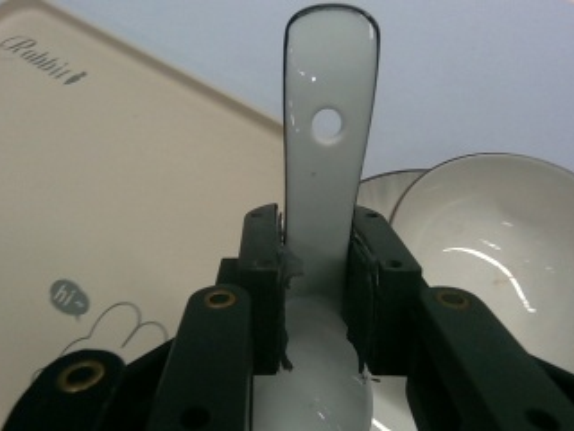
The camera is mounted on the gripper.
- Measure the spot at (x=70, y=24) to the spot at (x=130, y=65), straight line. Report lengths in centimetres. Round it. Digits only.
= 8
- How far is the spot at (x=467, y=24) to the spot at (x=347, y=291)? Report lengths in centimetres. Round it. Digits only.
= 33
- The spot at (x=467, y=24) and the white bowl near (x=515, y=243): which of them is farther from the lens?
= spot at (x=467, y=24)
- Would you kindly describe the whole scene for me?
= A dark gripper is holding a white spoon upright by its handle. To the left is a cream-coloured tray with printed writing and a line drawing, and to the right are glossy white dishes with dark rims. Everything rests on a pale, plain surface.
- Give me the direct distance from the white bowl near (x=515, y=243) to the spot at (x=465, y=327). Report lengths in centimetres. Round it. Digits only.
= 17
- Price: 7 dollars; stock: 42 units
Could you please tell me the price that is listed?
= 7 dollars
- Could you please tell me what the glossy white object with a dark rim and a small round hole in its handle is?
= A white ceramic spoon
